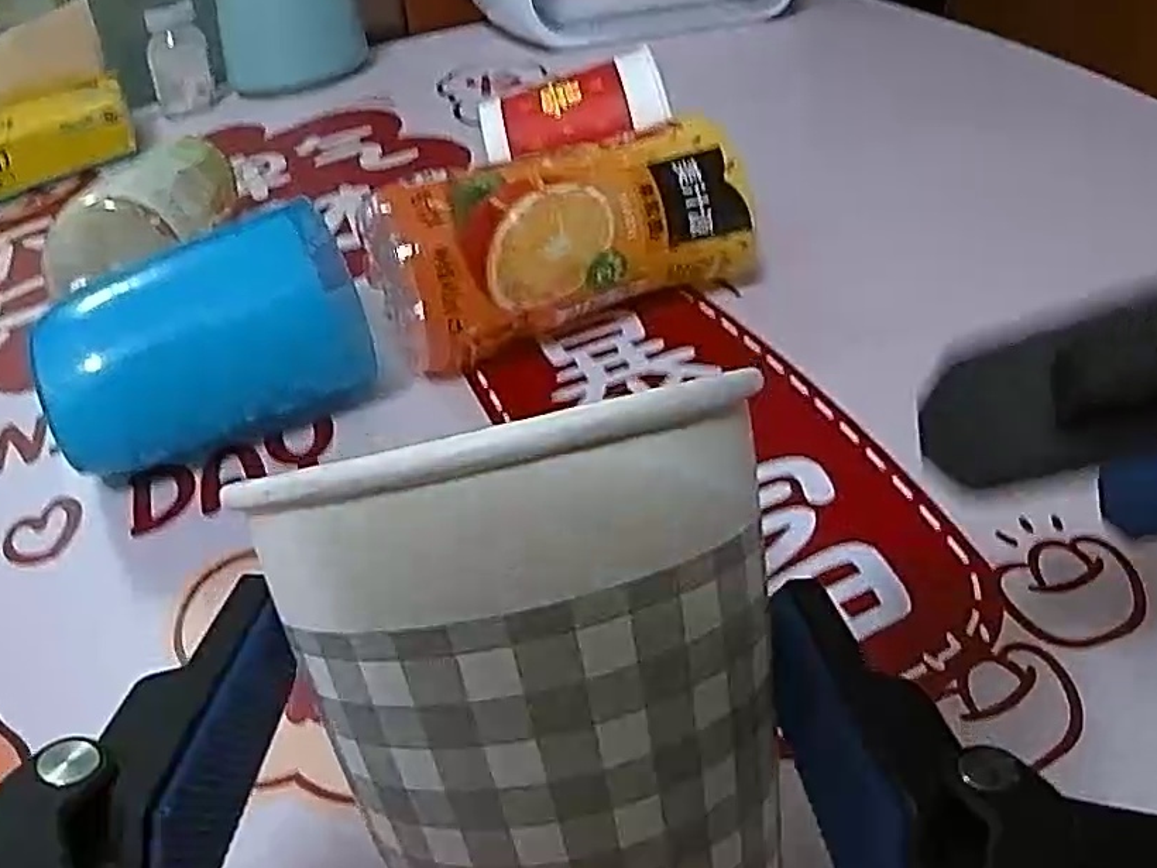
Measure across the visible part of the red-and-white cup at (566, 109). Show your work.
Physical span: about 7.8 cm
Edges: (479, 133), (662, 84)
Span in pixels = sqrt((662 - 479)^2 + (133 - 84)^2) = 189 px
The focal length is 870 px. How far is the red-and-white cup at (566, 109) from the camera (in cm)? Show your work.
Distance from the camera = focal length * physical span / span in pixels = 870 * 7.8 / 189 = 35.9 cm
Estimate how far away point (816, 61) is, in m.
0.552
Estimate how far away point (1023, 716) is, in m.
0.157
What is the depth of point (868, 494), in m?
0.221
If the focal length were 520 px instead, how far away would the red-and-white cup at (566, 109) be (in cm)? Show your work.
Distance from the camera = focal length * physical span / span in pixels = 520 * 7.8 / 189 = 21.5 cm
